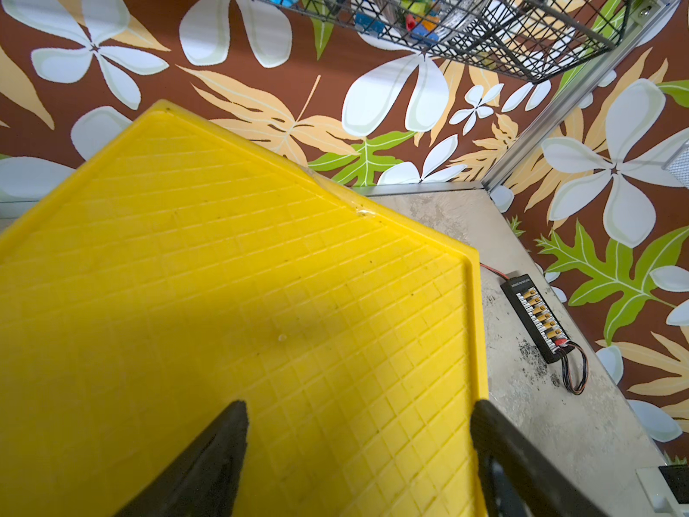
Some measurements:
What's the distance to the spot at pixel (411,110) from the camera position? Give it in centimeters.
~43.7 centimeters
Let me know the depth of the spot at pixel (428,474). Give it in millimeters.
~113 millimeters
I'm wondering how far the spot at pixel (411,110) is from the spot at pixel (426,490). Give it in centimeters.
~44.8 centimeters
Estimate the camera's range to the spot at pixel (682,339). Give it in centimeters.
~45.2 centimeters
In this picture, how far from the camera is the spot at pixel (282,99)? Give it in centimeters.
~35.3 centimeters
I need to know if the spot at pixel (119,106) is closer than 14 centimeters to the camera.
no
